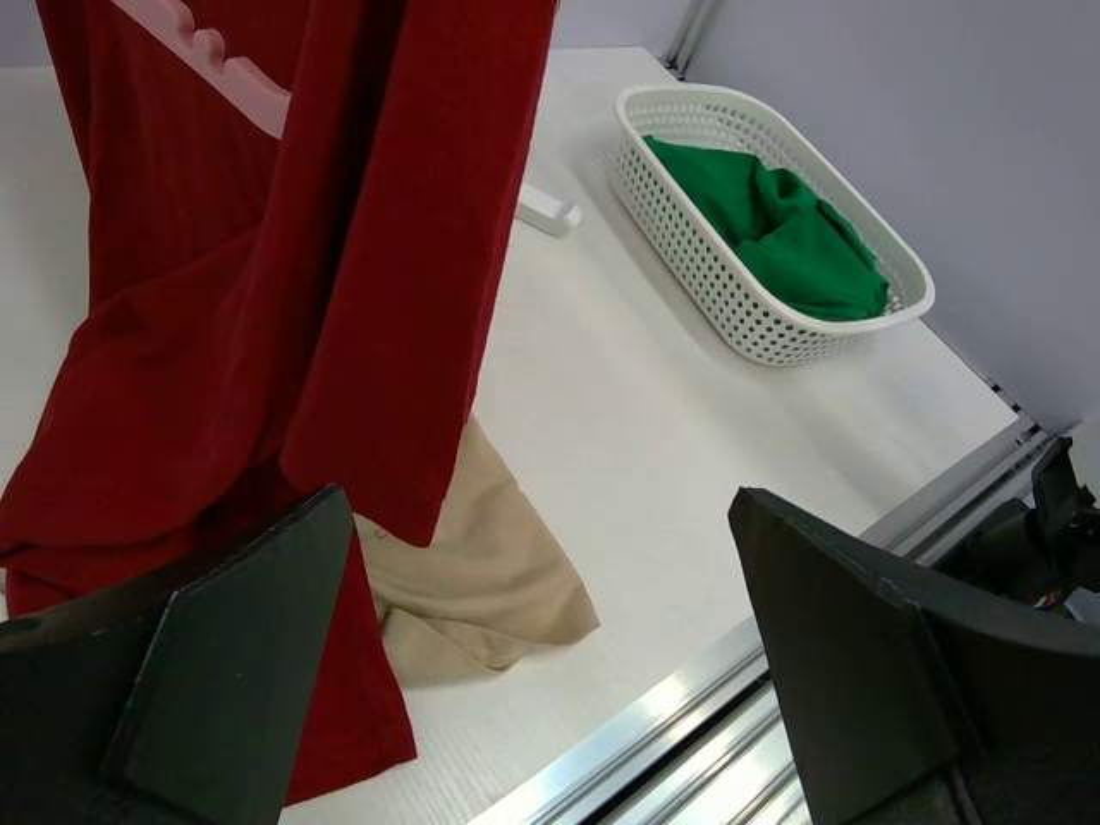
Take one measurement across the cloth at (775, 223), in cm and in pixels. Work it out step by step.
Real size ≈ 23.1 cm
Edges: (700, 148), (869, 317)
Size in the image = sqrt((869 - 700)^2 + (317 - 148)^2) = 239 px
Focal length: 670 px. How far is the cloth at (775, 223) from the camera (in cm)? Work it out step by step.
Distance from the camera = focal length * real size / size in the image = 670 * 23.1 / 239 = 64.8 cm
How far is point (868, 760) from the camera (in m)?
0.089
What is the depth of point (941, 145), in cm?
77.7
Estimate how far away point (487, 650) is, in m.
0.392
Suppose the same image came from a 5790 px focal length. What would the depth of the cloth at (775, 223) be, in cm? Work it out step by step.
Distance from the camera = focal length * real size / size in the image = 5790 * 23.1 / 239 = 559.6 cm
